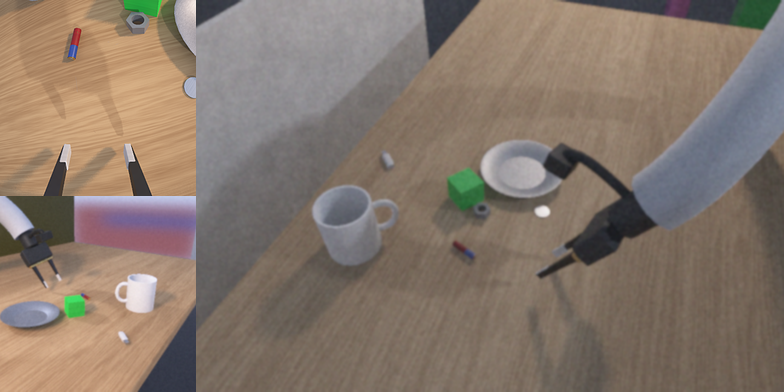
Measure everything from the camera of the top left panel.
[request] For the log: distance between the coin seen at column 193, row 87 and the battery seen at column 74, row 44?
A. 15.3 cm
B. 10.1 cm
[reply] A
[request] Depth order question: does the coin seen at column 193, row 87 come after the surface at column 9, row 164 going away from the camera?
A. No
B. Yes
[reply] A
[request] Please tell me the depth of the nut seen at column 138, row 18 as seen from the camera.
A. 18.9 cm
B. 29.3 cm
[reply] A
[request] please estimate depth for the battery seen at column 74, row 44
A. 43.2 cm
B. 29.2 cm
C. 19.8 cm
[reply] C
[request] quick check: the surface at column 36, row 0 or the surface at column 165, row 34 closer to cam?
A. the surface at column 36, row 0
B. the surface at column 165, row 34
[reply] B
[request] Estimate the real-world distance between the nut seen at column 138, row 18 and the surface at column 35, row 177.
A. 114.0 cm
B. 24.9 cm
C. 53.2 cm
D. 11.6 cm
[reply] B
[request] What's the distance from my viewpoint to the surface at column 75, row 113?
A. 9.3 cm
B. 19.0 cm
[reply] B
